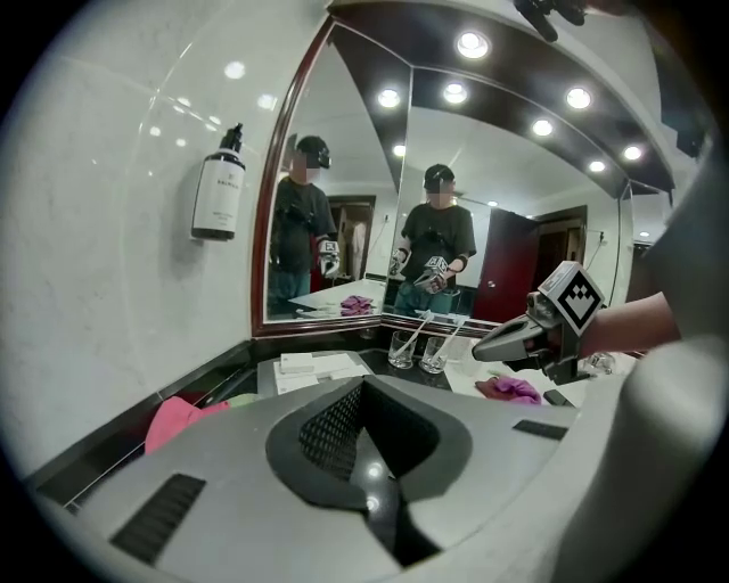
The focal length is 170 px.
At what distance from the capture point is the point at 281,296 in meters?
0.388

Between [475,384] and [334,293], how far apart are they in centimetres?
50.6

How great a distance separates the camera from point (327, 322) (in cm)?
46.4

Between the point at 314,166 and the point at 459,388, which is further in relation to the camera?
the point at 459,388

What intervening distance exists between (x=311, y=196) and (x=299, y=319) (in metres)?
0.305

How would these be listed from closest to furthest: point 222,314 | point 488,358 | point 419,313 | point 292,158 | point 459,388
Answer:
1. point 488,358
2. point 222,314
3. point 292,158
4. point 459,388
5. point 419,313

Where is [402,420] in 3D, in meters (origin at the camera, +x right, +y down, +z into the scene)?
(0.020, 0.062, 0.068)

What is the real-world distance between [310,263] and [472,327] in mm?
555

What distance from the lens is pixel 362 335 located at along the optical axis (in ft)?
1.791

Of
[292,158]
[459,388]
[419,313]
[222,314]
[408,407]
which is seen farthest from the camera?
[419,313]

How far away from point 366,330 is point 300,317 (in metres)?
0.223

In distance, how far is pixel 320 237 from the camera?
0.408 m

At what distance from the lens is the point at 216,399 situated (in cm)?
25.2

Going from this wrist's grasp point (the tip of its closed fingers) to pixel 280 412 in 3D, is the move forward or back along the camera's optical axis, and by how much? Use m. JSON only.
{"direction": "back", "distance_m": 0.051}

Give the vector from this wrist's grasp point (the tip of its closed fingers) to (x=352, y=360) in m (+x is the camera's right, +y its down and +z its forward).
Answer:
(-0.027, 0.139, 0.334)

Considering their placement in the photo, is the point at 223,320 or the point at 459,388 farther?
the point at 459,388

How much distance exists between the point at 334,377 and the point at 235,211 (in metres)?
0.362

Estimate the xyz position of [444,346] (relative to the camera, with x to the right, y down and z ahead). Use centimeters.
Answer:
(27.5, 18.4, 50.4)

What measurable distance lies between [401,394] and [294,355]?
0.359 m

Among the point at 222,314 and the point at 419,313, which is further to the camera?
the point at 419,313

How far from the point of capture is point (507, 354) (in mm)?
169

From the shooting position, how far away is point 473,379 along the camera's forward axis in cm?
44.7

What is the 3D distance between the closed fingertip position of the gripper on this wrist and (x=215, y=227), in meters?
0.239

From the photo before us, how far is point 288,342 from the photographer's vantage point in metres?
0.417

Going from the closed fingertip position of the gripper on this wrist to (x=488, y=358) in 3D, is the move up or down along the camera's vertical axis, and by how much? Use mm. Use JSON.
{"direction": "down", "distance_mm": 39}

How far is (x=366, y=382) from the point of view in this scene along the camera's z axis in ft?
0.319

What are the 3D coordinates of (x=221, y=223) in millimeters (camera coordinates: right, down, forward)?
(-177, -85, 177)
